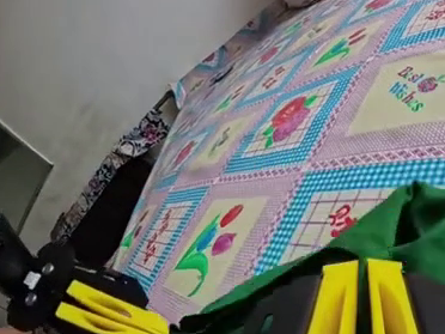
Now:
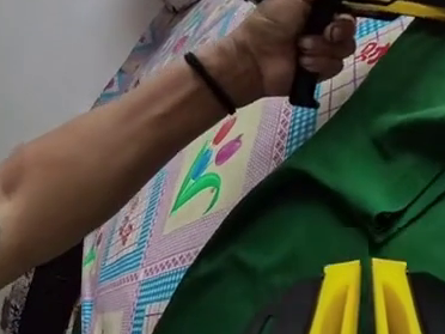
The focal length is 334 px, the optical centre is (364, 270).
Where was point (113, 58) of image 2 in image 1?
[218, 33]
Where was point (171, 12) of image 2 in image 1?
[283, 7]
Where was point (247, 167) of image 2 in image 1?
[224, 275]
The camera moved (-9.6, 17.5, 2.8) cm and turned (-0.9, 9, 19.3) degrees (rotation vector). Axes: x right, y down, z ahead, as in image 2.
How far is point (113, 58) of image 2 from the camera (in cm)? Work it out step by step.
In image 1: (218, 33)
Lens distortion: too large to triangulate
Depth ≈ 137.6 cm
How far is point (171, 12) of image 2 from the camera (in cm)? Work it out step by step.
In image 1: (283, 7)
Lens distortion: too large to triangulate
Depth ≈ 132.8 cm
